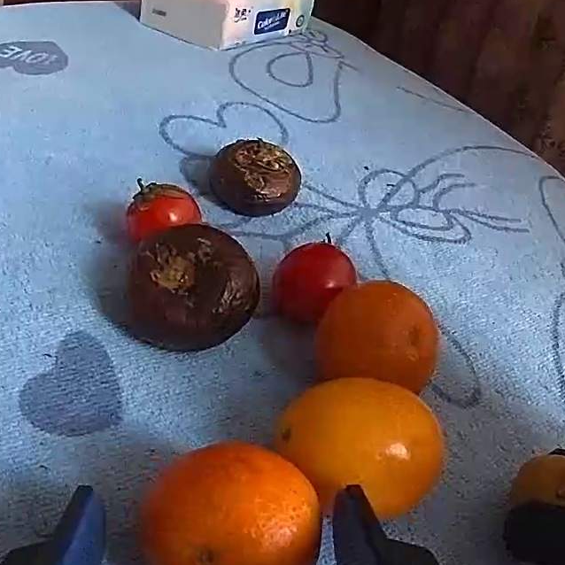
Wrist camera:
If the true camera distance of the orange located at (232, 519) were mistakenly recorded as the distance of the small brownish fruit located at (193, 283), would the recorded value for the small brownish fruit located at (193, 283) be too low or too high?
Options: too high | too low
-> too low
Which half of the photo should I crop off to remove the small brownish fruit located at (193, 283), left or right?
Options: left | right
-> left
Treating the picture as a map oriented with north at the top, which is further south: the orange located at (232, 519) or the small brownish fruit located at (193, 283)?
Options: the orange | the small brownish fruit
-> the orange
